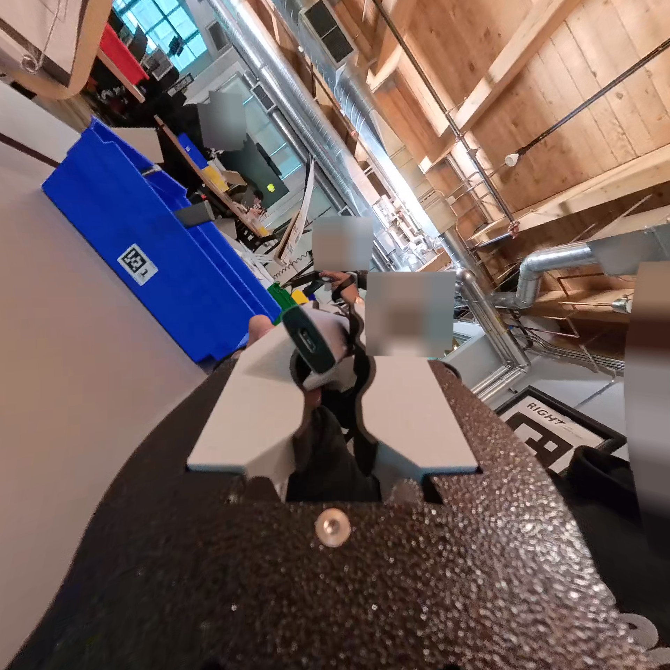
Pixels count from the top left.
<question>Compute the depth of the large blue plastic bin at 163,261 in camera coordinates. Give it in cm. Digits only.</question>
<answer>33</answer>
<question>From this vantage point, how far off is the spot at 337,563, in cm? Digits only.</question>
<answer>5</answer>
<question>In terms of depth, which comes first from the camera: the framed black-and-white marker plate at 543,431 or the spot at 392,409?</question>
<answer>spot at 392,409</answer>
